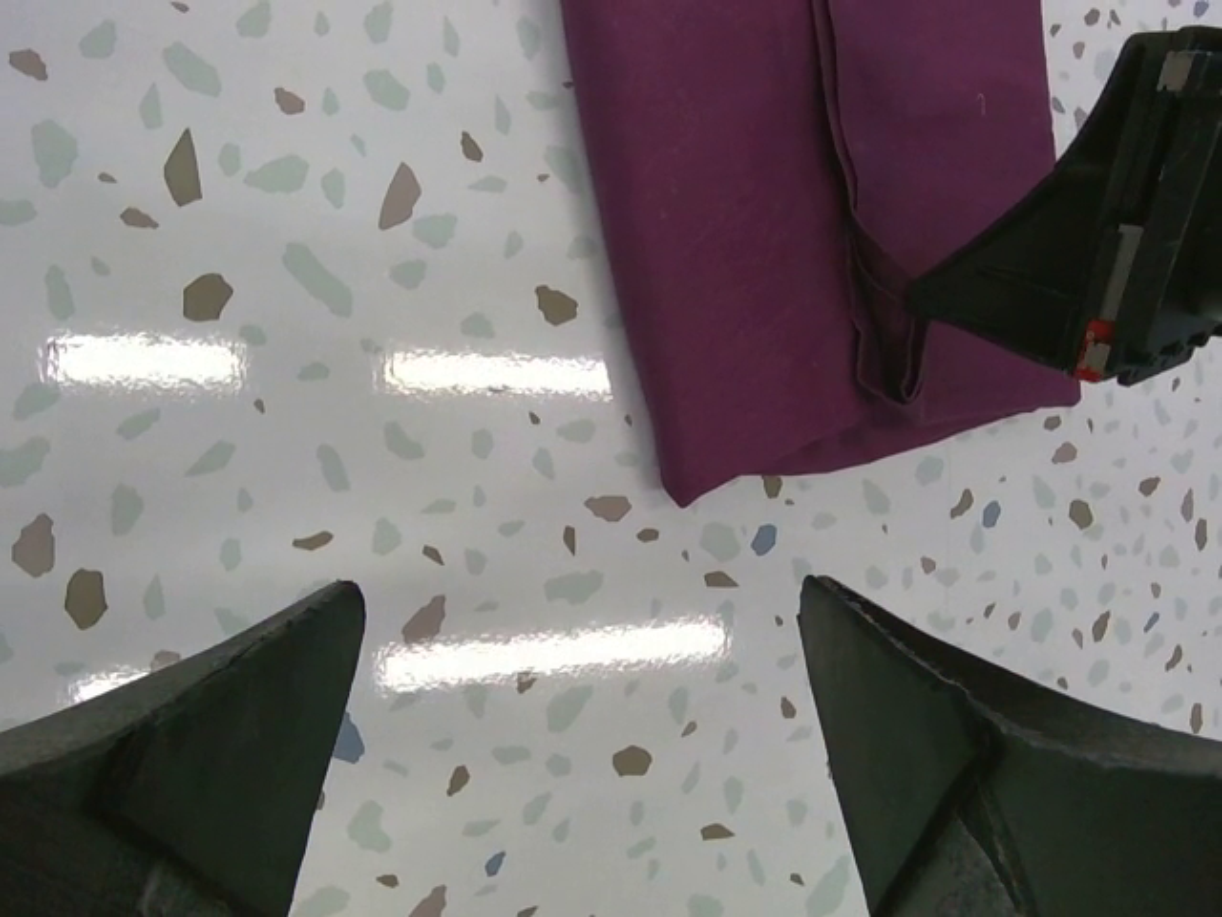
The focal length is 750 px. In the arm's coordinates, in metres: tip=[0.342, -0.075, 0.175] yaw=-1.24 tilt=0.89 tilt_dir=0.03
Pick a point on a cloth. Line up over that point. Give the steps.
Cloth: pixel (795, 153)
Where the gripper would land: (457, 521)
Gap right in the picture ≈ 0.132 m
Gap up in the picture ≈ 0.153 m
Picture right, in the arm's axes = (cos(yaw), sin(yaw)) = (cos(-1.24), sin(-1.24)) = (0.325, -0.946)
Picture up, in the arm's axes = (-sin(yaw), cos(yaw)) = (0.946, 0.325)
Move = gap right × picture right + gap up × picture up = 0.132 × (0.325, -0.946) + 0.153 × (0.946, 0.325) = (0.188, -0.075) m
New position = tip + move = (0.342, -0.075) + (0.188, -0.075) = (0.530, -0.150) m
Distance to move = √(0.188² + (-0.075)²) = 0.202 m
Lined up already (within 0.02 m)? 0.202 ≥ 0.02, so no
